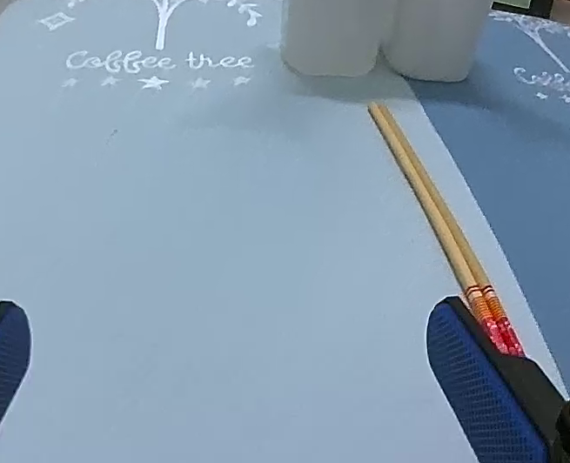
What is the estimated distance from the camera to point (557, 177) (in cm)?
30.0

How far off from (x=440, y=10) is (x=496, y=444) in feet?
1.014

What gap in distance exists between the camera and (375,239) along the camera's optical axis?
0.250m

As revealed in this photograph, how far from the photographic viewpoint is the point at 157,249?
23.2 centimetres

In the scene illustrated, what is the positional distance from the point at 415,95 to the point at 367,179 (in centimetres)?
10.5

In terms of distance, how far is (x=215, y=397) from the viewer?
186 millimetres

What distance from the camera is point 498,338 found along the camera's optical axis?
20.8 cm

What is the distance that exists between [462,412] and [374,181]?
19.0 cm

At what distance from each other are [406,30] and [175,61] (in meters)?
0.163

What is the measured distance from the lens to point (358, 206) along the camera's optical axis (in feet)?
0.869

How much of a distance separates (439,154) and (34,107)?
0.248m

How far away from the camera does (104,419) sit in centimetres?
17.3

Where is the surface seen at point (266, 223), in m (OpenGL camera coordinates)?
(-0.009, 0.004, -0.251)

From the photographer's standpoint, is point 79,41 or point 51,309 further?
point 79,41

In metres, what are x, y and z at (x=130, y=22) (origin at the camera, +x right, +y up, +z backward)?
(-0.120, 0.163, -0.384)

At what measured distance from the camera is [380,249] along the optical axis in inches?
9.68

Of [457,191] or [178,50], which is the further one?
[178,50]

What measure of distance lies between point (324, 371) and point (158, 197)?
117 millimetres

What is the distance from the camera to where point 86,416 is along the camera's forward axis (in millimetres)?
173

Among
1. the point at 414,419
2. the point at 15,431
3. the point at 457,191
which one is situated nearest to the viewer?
the point at 15,431

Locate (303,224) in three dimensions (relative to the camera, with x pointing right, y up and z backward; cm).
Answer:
(0.9, 0.3, -25.2)

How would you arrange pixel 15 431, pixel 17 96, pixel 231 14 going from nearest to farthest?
pixel 15 431
pixel 17 96
pixel 231 14

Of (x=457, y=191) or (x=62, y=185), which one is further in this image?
(x=457, y=191)
